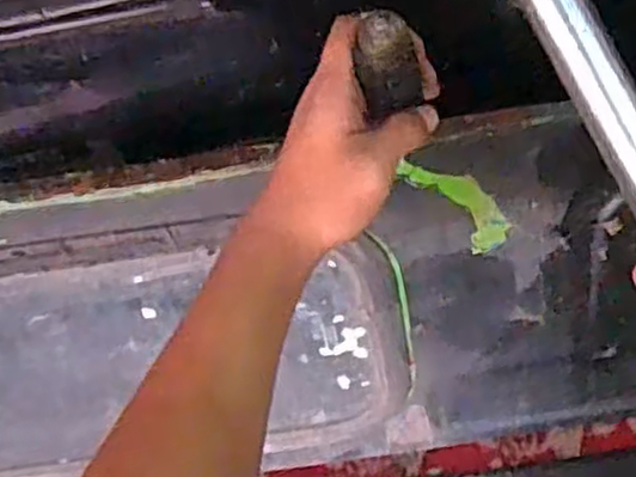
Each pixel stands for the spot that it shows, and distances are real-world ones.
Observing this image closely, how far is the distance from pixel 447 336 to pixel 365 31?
1.093 ft

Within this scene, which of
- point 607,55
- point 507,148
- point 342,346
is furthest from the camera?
point 342,346

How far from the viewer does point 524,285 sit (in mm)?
634

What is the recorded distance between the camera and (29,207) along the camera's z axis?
56.1 centimetres

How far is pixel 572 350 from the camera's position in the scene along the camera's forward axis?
69.1cm

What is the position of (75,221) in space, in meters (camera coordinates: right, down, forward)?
(-0.152, -0.011, 0.566)

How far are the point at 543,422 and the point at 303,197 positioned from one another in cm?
45.5

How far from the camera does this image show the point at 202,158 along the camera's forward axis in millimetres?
549

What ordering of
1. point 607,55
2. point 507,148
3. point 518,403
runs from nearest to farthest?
point 607,55
point 507,148
point 518,403

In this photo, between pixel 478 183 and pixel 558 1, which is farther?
pixel 478 183

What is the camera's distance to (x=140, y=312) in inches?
24.79

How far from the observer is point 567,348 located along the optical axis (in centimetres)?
69.0

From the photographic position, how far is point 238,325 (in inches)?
16.01

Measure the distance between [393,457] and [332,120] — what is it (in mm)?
474

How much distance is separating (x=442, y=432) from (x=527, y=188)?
290 mm

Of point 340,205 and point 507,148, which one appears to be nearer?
point 340,205

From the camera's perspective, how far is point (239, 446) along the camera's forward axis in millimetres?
399

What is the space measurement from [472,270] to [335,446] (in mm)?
234

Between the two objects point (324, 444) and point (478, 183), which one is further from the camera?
point (324, 444)

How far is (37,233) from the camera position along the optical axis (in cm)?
57.3

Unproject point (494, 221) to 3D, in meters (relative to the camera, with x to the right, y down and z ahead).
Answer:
(0.126, -0.012, 0.586)

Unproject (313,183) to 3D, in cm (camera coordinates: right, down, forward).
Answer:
(0.0, -2.7, 42.1)

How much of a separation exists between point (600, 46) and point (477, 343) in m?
0.39
